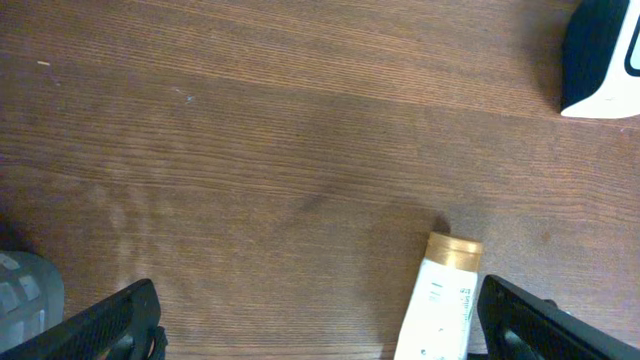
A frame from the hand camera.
**Question:** Quick sanity check: is the tube at pixel [438, 310] closer than 12 in to the end effector tips?
1. Yes
2. No
**Answer:** 1

**Question:** Along the direction of approach, how far does the scanner at pixel [600, 55] lie ahead of the tips?
1. 3.3 in
2. 9.8 in
3. 5.7 in
**Answer:** 2

**Question:** Which side of the fingers is the scanner at pixel [600, 55] on, and how far over?
1. left: 10.2 in
2. right: 10.2 in
**Answer:** 2

**Question:** In the image, to point at the scanner at pixel [600, 55], up or down for the end effector?
1. down
2. up
**Answer:** 2

